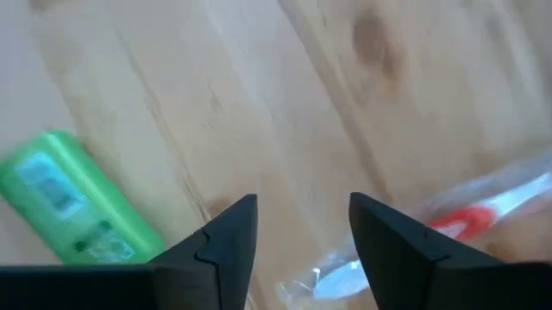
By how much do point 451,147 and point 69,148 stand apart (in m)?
0.183

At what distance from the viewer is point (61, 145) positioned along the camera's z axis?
128mm

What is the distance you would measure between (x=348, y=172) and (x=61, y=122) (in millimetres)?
147

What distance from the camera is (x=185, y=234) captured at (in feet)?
0.466

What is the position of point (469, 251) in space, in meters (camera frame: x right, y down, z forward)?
(0.042, 0.022, 0.062)

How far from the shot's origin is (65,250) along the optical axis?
0.389 ft

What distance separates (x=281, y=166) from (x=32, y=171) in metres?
0.109

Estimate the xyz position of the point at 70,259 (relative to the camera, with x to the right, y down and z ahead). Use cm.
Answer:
(-9.3, 4.6, 12.1)

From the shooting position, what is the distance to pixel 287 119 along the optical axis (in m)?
0.137

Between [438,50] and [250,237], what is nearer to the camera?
[250,237]

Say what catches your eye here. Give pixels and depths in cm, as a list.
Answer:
- small green bottle (65, 207): 12.0 cm

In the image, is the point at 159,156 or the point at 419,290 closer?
the point at 419,290

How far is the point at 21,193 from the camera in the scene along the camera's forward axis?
0.117 m

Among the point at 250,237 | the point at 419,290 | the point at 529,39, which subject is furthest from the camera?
the point at 529,39

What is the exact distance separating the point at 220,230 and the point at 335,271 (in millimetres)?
88

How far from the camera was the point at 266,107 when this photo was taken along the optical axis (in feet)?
0.450

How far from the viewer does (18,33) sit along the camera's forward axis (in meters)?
0.138

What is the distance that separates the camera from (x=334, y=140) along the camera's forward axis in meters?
0.137
